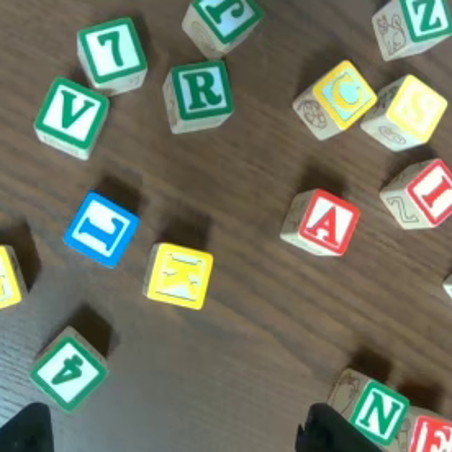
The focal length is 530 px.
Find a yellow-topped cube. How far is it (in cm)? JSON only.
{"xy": [400, 123], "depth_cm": 30.1}
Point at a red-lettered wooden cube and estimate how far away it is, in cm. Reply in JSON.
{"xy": [320, 223], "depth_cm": 29.3}
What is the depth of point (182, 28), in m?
0.31
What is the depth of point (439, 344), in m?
0.34
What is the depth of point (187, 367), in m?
0.31
